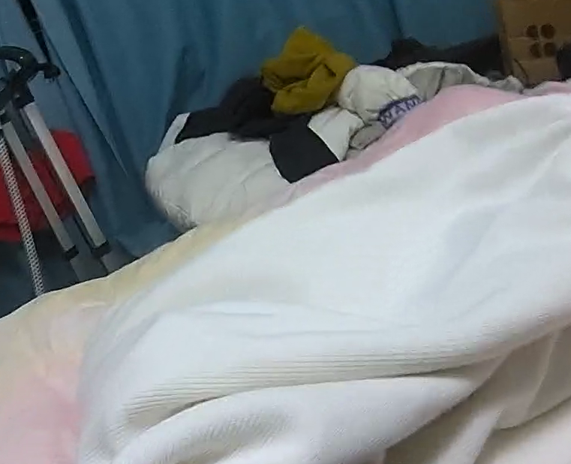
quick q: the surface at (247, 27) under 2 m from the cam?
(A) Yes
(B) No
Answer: (A) Yes
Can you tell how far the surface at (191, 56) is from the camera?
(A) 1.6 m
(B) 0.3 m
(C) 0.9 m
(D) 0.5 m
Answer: (A) 1.6 m
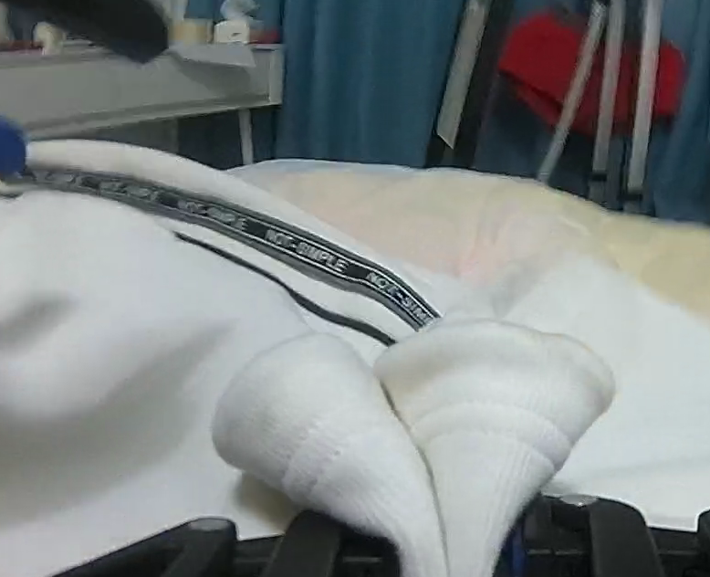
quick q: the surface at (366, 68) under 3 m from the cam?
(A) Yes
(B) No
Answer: (A) Yes
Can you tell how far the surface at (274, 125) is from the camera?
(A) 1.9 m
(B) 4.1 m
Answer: (A) 1.9 m
